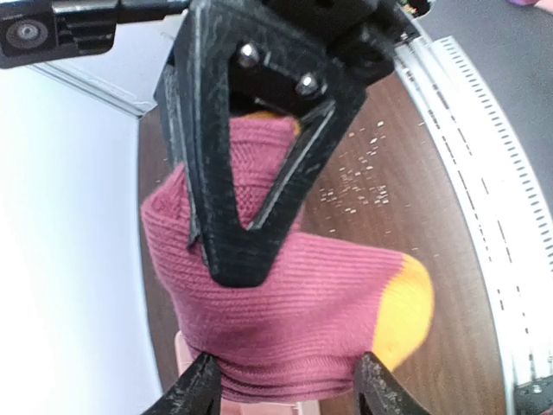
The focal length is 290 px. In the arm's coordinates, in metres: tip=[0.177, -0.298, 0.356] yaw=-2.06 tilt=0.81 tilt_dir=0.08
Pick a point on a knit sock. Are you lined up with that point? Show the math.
Knit sock: at (287, 339)
Going straight down, the gripper lands at: (287, 367)
Offset right in the picture ≈ 0.002 m
Offset up in the picture ≈ 0.011 m
Picture right, in the arm's axes = (cos(yaw), sin(yaw)) = (cos(-2.06), sin(-2.06)) = (-0.470, -0.883)
Picture up, in the arm's axes = (-sin(yaw), cos(yaw)) = (0.883, -0.470)
Move = offset right × picture right + offset up × picture up = 0.002 × (-0.470, -0.883) + 0.011 × (0.883, -0.470) = (0.009, -0.007) m
Goal = tip + move = (0.177, -0.298) + (0.009, -0.007) = (0.186, -0.305) m
Length of the move = √(0.009² + (-0.007)²) = 0.011 m
Lined up (within 0.02 m)? 0.011 < 0.02, so yes
